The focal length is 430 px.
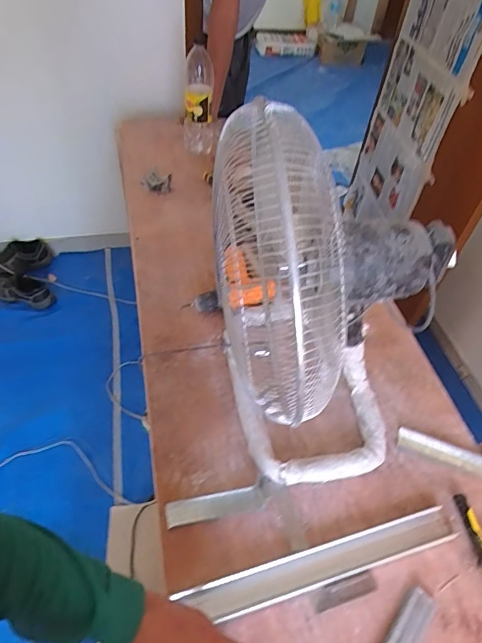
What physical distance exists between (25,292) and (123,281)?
0.40 m

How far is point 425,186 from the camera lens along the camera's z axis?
147.6 centimetres

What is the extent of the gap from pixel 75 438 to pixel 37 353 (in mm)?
433

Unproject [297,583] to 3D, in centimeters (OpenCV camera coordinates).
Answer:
(8.5, 39.2, 65.0)

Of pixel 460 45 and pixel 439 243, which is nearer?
pixel 439 243

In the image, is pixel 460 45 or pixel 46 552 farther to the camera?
pixel 460 45

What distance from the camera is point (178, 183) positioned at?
125.2 cm

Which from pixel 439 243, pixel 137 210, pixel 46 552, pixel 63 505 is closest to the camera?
pixel 46 552

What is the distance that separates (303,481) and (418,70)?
139.5 cm

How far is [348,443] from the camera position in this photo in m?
0.81

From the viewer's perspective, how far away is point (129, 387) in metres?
1.62

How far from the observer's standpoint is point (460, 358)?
168.5 cm

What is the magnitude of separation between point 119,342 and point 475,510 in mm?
1335

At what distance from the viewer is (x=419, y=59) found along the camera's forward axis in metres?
1.42

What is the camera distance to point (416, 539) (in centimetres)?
70.4

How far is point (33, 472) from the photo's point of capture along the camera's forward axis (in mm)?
1425

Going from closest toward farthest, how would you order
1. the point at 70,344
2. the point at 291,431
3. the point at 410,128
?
the point at 291,431, the point at 410,128, the point at 70,344

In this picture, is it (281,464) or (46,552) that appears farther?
(281,464)

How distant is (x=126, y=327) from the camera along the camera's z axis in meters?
1.74

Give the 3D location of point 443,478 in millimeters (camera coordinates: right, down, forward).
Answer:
(364, 281, 780)

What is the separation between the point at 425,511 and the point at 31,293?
1658 millimetres

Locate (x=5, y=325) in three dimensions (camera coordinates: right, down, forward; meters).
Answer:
(-0.975, 0.016, 1.794)

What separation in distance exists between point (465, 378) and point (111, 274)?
157.6 centimetres
